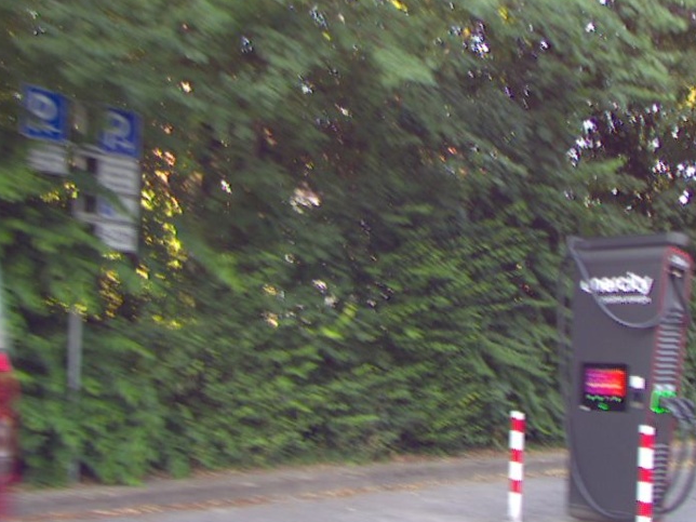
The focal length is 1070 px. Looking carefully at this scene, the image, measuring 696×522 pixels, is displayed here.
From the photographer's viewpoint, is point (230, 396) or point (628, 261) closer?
point (628, 261)

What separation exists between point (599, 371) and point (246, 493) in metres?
3.17

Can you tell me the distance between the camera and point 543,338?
13.7 metres

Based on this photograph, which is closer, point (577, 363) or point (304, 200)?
point (577, 363)

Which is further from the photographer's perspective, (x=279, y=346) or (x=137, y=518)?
(x=279, y=346)

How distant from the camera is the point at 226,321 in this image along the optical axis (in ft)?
34.2

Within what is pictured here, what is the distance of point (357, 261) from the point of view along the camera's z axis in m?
11.6

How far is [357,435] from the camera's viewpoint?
471 inches

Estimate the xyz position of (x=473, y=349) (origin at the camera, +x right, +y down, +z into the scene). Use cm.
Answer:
(150, 103, 1293)

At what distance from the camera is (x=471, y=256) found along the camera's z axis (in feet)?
41.3

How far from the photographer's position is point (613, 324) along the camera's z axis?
8917 millimetres

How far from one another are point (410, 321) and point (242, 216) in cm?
254

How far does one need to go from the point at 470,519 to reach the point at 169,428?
3116mm

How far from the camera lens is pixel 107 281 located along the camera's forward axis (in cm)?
1005

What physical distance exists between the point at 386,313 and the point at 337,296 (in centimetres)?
61

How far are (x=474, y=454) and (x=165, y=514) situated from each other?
5207 mm

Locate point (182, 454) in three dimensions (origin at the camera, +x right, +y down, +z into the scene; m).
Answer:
(-1.59, 1.78, 10.09)

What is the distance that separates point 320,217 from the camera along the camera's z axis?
1153cm

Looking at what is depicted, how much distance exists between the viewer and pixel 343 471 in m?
10.4

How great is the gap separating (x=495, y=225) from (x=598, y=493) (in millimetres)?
4876

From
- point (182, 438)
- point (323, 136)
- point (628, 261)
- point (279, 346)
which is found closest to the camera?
point (628, 261)

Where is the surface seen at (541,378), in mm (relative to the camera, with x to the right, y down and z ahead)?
(2461, 1462, 13828)

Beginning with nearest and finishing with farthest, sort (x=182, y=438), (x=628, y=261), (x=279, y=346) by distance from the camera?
1. (x=628, y=261)
2. (x=182, y=438)
3. (x=279, y=346)
